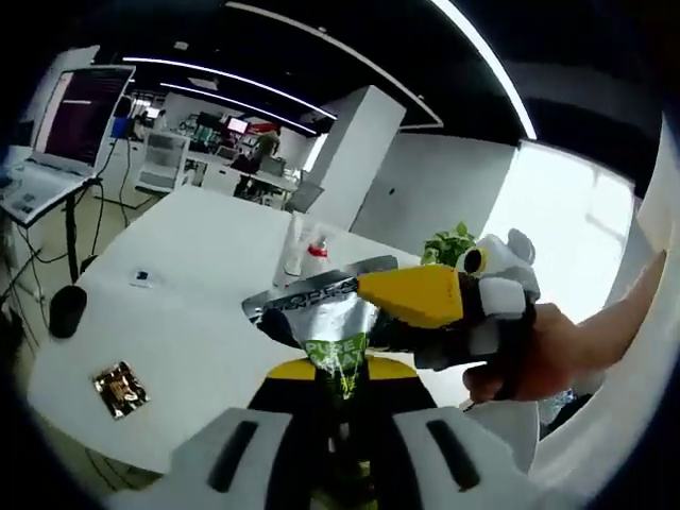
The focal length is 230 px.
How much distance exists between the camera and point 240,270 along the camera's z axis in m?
0.477

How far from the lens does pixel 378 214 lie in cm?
371.7

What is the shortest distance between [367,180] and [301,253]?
288.8 cm

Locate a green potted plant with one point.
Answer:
(452, 247)

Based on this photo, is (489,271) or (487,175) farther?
(487,175)

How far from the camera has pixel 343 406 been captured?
0.265 feet

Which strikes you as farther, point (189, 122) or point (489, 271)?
point (189, 122)

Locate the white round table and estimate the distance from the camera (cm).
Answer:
[202, 308], 31.2 cm

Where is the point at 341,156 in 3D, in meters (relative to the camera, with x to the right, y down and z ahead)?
(-0.028, -1.298, 2.771)

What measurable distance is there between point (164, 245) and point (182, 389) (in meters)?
0.362

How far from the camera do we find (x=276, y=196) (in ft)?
10.484

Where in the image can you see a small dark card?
(141,278)

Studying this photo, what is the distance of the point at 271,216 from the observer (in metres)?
1.015

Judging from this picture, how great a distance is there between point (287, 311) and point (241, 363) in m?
0.227

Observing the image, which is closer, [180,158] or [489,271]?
[489,271]

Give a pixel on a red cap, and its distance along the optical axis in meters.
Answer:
(320, 252), 0.432 meters

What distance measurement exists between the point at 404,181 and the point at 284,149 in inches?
122.88

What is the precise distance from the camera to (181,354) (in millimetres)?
215

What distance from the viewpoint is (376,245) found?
140.3cm

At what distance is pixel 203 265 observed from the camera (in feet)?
1.375

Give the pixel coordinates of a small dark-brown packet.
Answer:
(119, 389)

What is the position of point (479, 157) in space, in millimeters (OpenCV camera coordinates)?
(1825, -1302, 2399)
